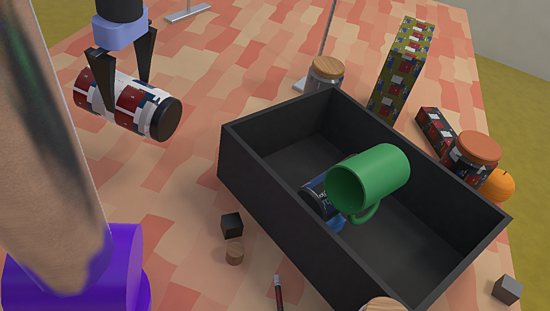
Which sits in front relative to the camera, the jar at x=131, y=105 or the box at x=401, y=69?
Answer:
the jar
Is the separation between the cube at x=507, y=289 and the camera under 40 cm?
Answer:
no
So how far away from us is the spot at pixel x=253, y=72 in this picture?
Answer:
around 95.4 cm
